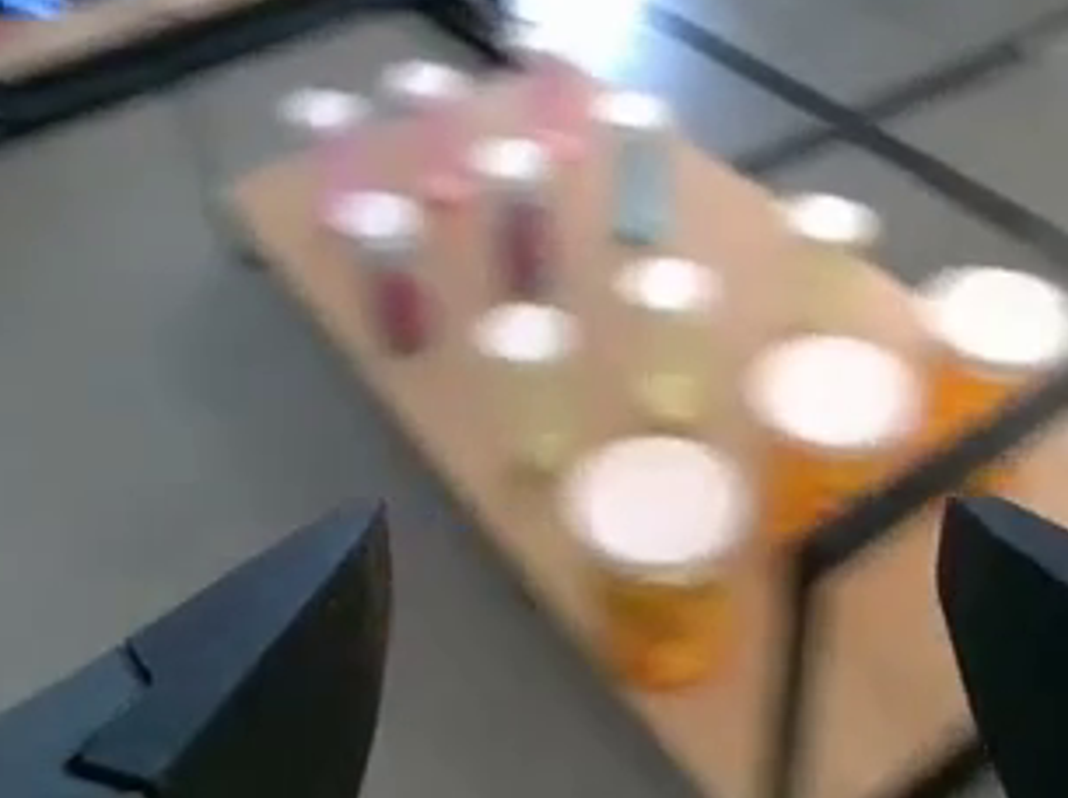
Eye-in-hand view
- What's the grasp width for the white cap at 649,491 (inches)? Tell me briefly.
- From the image, the width of the white cap at 649,491 is estimated at 2.0 inches.
- Estimate how far from the lens the white cap at 649,491 is. Use inches. Tell me briefly.
- The white cap at 649,491 is at a depth of 12.4 inches.
